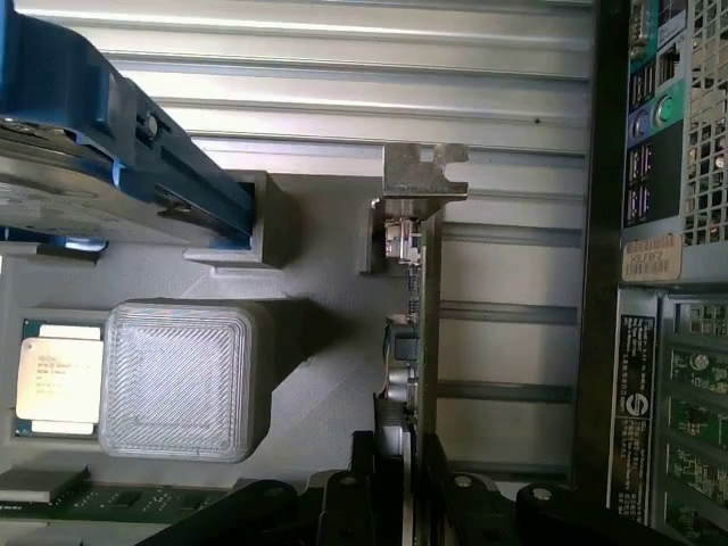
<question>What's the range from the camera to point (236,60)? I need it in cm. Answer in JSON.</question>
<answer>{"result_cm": 23.2}</answer>
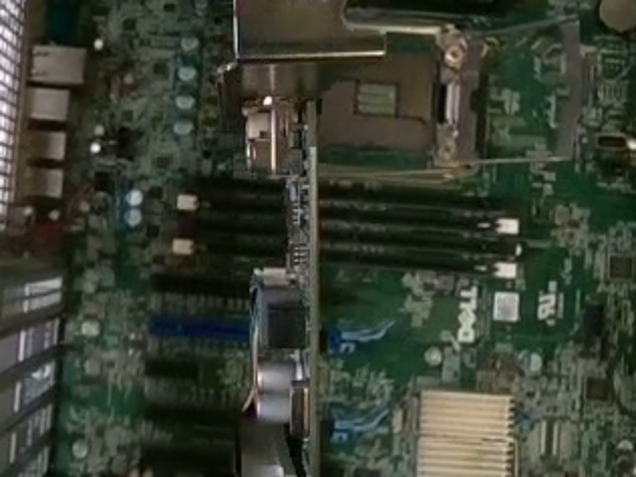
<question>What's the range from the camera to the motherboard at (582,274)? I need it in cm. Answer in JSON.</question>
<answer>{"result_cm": 39.1}</answer>
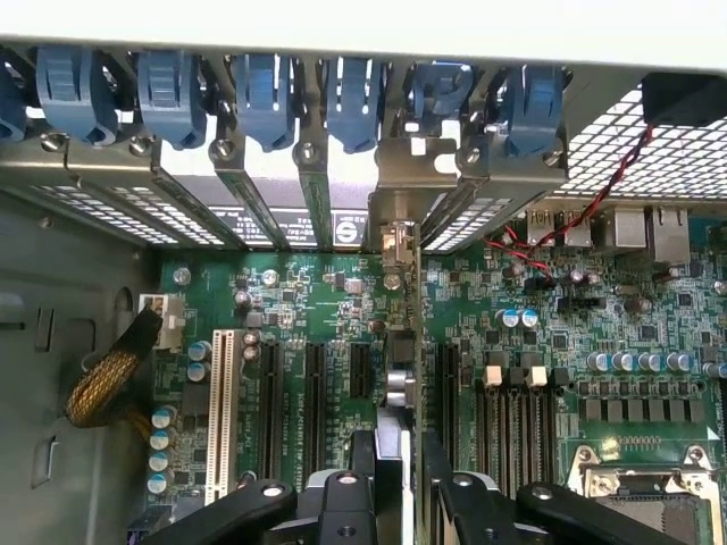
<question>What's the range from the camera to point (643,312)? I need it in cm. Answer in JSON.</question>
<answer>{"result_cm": 21.4}</answer>
